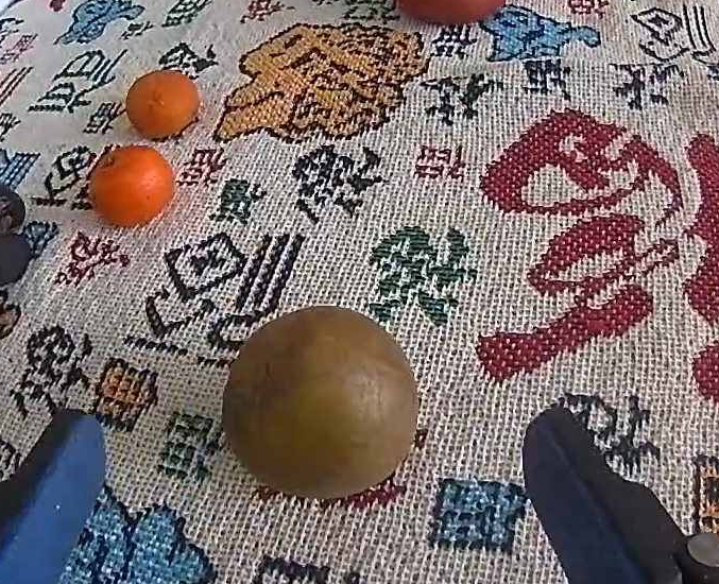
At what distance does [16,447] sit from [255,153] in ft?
0.48

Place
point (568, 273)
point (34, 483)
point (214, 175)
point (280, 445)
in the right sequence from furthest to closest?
point (214, 175), point (568, 273), point (280, 445), point (34, 483)

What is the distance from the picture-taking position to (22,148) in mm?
290

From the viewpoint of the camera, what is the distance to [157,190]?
234 millimetres

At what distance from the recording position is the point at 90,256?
9.40 inches

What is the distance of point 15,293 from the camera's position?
0.23 m

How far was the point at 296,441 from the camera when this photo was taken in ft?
0.51

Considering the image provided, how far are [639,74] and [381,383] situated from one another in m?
0.18

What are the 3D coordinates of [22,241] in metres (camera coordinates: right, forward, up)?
(-0.134, 0.237, 0.019)

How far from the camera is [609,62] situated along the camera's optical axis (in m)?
0.27

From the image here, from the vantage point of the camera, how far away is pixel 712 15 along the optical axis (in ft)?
0.91

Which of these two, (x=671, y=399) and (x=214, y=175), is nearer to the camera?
(x=671, y=399)

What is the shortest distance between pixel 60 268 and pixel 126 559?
121mm

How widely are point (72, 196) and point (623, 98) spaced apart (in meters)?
0.24

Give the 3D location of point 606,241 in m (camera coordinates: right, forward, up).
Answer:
(0.084, 0.211, 0.016)

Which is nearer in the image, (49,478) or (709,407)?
(49,478)

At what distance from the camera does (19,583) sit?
0.07 metres

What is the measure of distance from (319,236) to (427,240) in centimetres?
3.8

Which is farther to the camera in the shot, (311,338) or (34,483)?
(311,338)

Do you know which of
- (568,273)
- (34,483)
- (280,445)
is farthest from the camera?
(568,273)

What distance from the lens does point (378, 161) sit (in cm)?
24.7

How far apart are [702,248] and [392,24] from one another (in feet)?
0.61

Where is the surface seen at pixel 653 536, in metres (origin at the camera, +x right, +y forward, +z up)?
(0.040, 0.078, -0.033)
